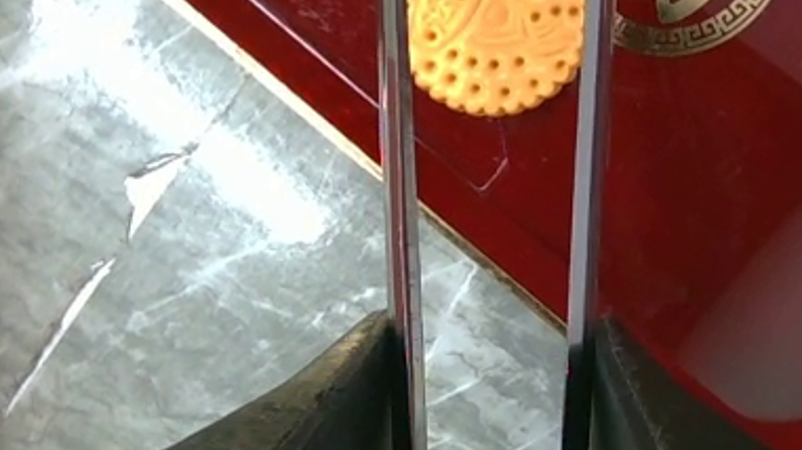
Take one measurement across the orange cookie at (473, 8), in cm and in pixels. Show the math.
True span ~ 3.9 cm
Edges: (409, 8), (582, 8)
Span in pixels = 582 - 409 = 173 px
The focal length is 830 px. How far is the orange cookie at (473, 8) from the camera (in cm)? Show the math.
Distance from the camera = focal length * true span / span in pixels = 830 * 3.9 / 173 = 18.7 cm
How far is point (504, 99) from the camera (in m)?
0.192
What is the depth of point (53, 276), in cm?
23.1
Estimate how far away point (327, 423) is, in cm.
9.4
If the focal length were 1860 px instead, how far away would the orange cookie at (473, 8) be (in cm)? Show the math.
Distance from the camera = focal length * true span / span in pixels = 1860 * 3.9 / 173 = 41.9 cm
